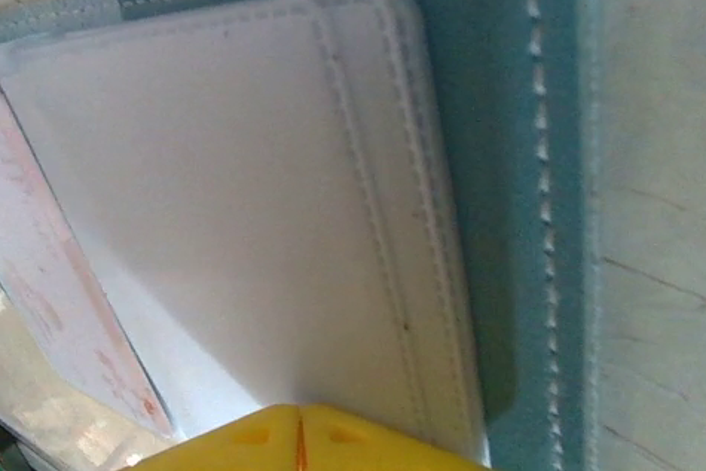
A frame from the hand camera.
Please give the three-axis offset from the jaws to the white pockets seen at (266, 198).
Travel 0.2 inches left, 1.6 inches up and 0.0 inches back.

